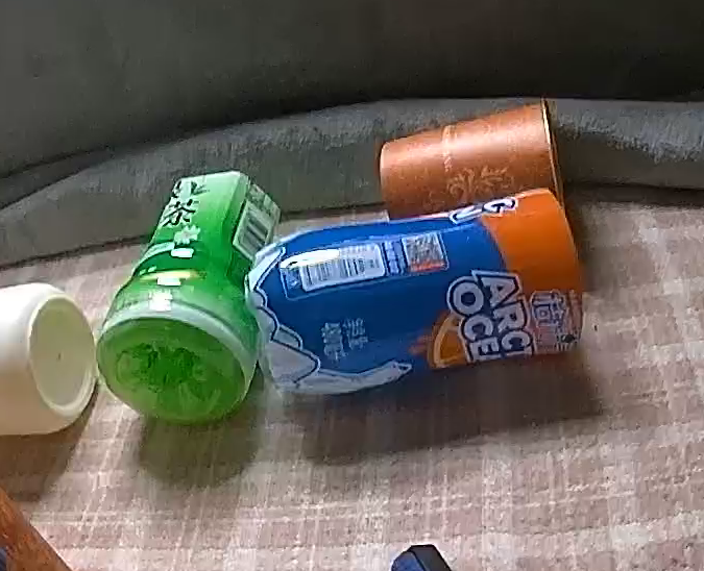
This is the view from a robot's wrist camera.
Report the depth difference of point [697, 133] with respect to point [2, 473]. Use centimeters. 4.0
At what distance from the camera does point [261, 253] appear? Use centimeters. 25.0
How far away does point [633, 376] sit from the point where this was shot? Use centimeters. 24.4
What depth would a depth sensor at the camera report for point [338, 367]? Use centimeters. 23.1
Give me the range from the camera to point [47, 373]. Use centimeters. 25.0
